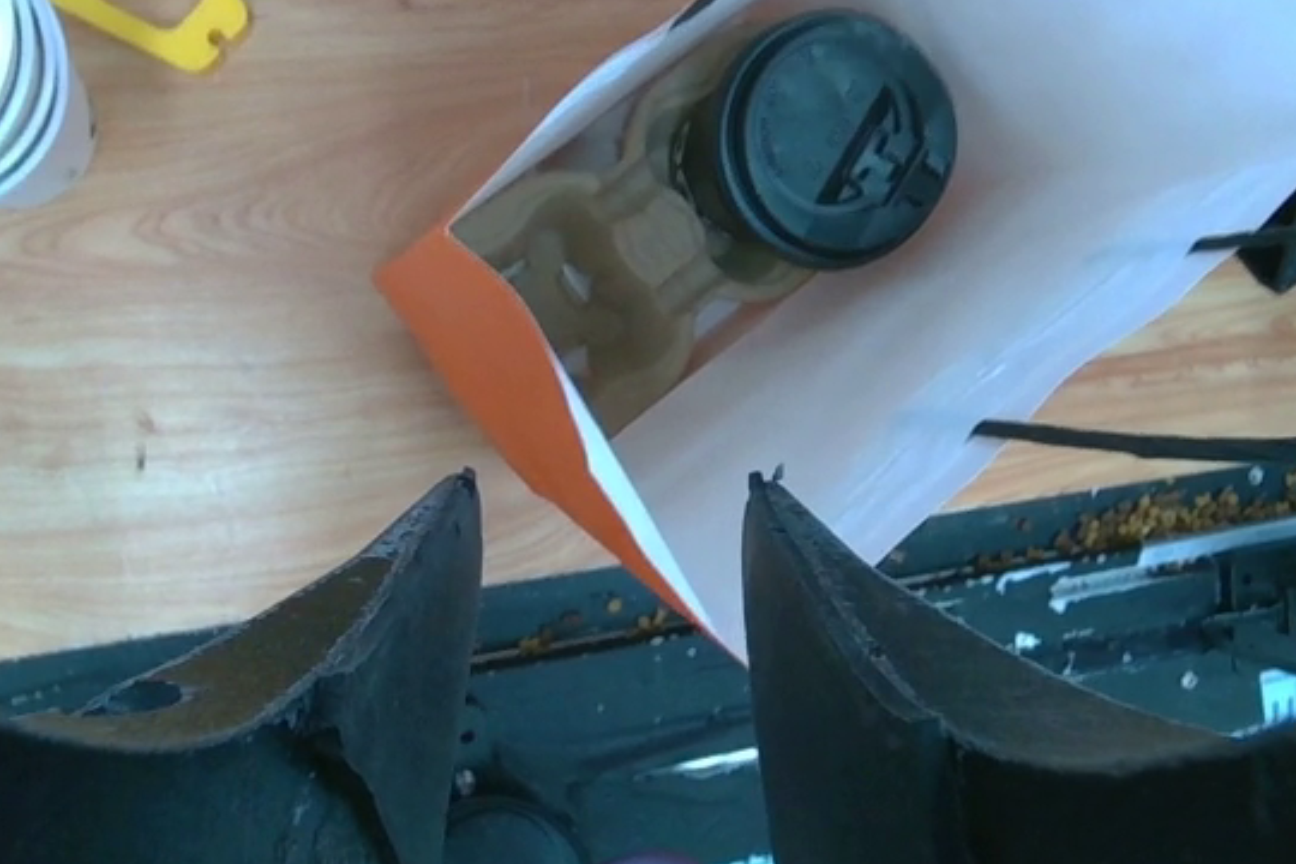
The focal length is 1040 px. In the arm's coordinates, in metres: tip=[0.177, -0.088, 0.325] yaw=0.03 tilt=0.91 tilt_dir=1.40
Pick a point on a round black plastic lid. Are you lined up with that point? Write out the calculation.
Round black plastic lid: at (831, 97)
Going straight down, the gripper lands at: (430, 409)
Offset right in the image ≈ 0.123 m
Offset up in the image ≈ 0.112 m
Image right, in the arm's axes = (cos(yaw), sin(yaw)) = (cos(0.03), sin(0.03)) = (1.000, 0.030)
Image up, in the arm's axes = (-sin(yaw), cos(yaw)) = (-0.030, 1.000)
Move = offset right × image right + offset up × image up = 0.123 × (1.000, 0.030) + 0.112 × (-0.030, 1.000) = (0.120, 0.116) m
Goal = tip + move = (0.177, -0.088) + (0.120, 0.116) = (0.297, 0.028) m
Distance to move = √(0.120² + 0.116²) = 0.167 m
Lined up (within 0.02 m)? 0.167 ≥ 0.02, so no
